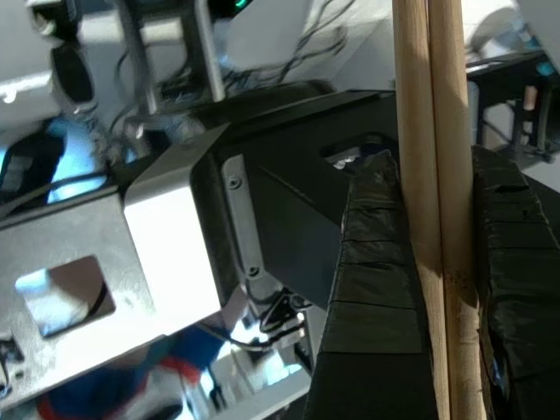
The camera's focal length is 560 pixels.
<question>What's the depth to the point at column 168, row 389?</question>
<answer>143.0 centimetres</answer>
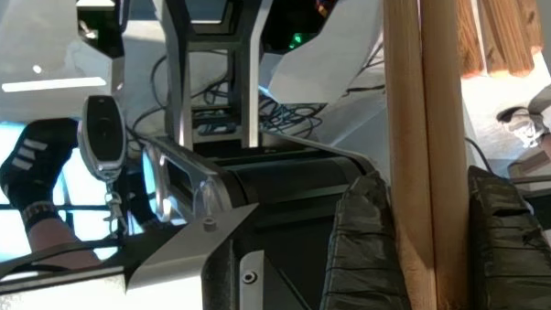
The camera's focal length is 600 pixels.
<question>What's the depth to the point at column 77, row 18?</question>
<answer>72.7 centimetres</answer>
